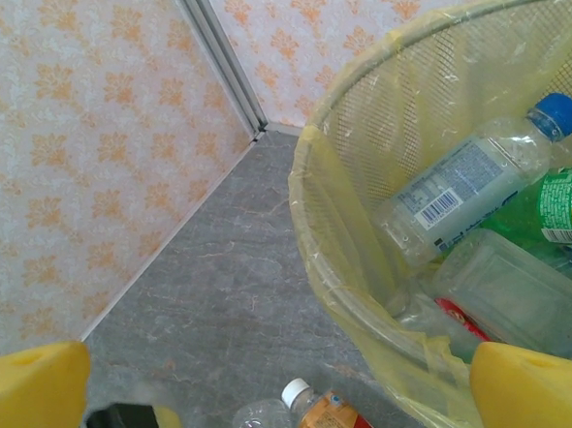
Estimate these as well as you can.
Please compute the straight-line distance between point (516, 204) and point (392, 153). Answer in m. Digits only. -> 0.108
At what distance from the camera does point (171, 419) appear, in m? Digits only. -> 0.312
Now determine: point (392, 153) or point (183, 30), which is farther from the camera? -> point (183, 30)
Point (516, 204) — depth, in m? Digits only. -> 0.306
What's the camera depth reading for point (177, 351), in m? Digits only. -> 0.512
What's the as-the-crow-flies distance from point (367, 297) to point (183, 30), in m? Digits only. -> 0.625
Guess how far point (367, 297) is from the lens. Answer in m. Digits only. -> 0.168
